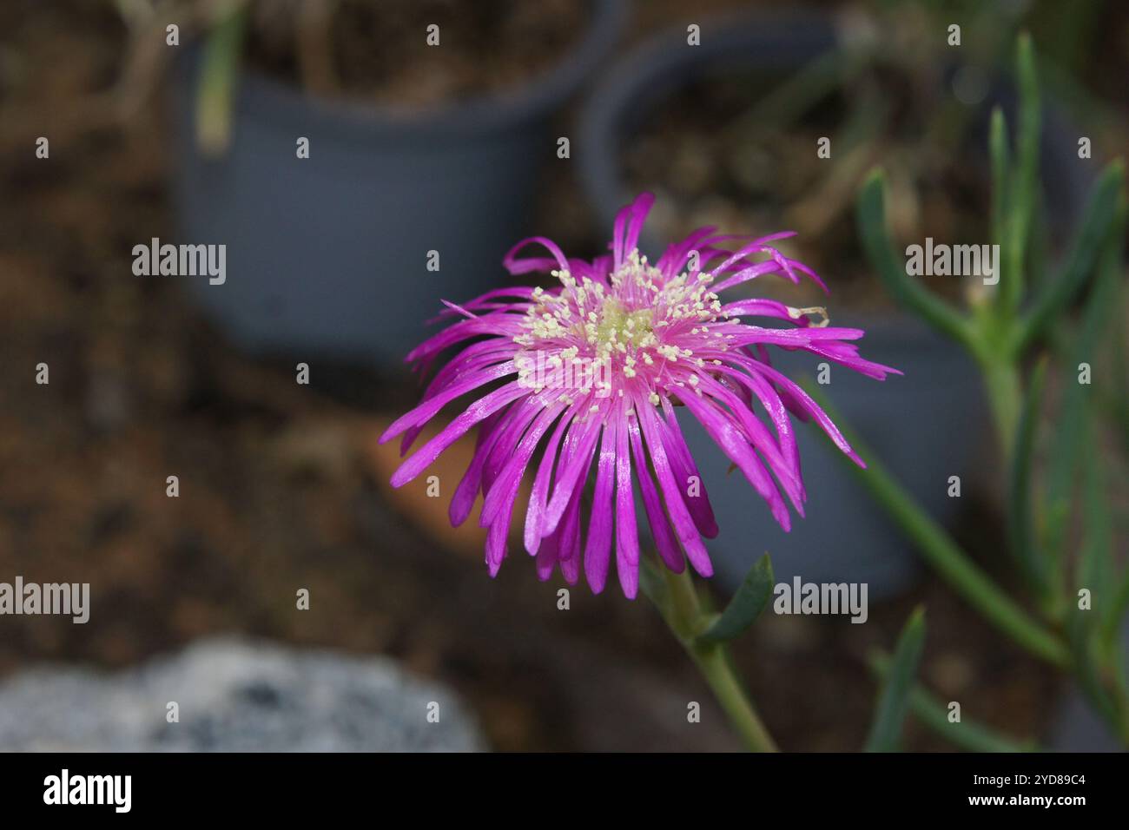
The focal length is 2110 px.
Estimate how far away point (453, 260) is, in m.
0.421
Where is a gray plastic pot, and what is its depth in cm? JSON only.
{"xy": [883, 412], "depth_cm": 37.1}
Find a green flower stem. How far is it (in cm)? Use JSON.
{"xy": [711, 657], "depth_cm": 20.9}
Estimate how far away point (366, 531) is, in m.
0.405
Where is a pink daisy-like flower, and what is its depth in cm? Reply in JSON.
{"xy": [624, 397], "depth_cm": 20.3}
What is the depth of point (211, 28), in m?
0.387
